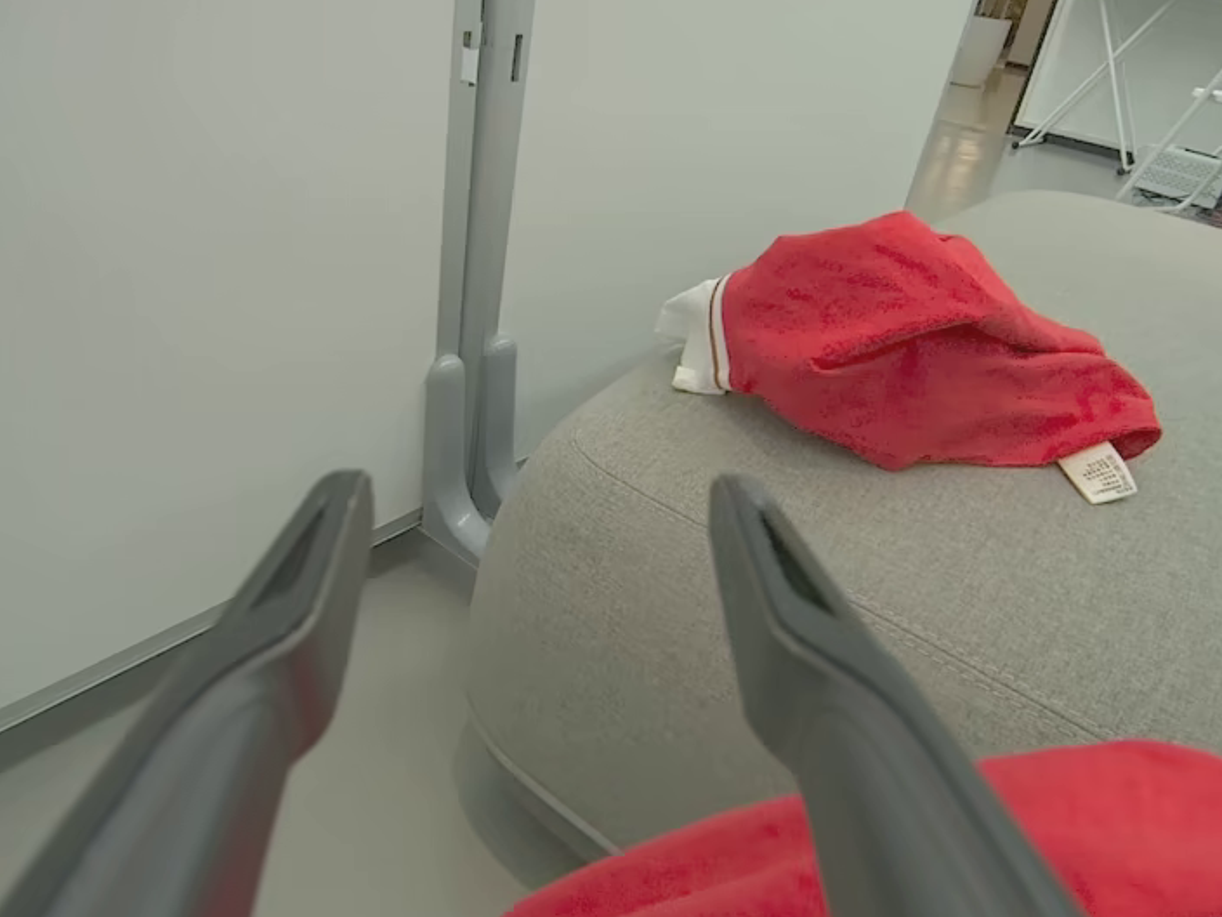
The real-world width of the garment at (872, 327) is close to 11.1 centimeters.
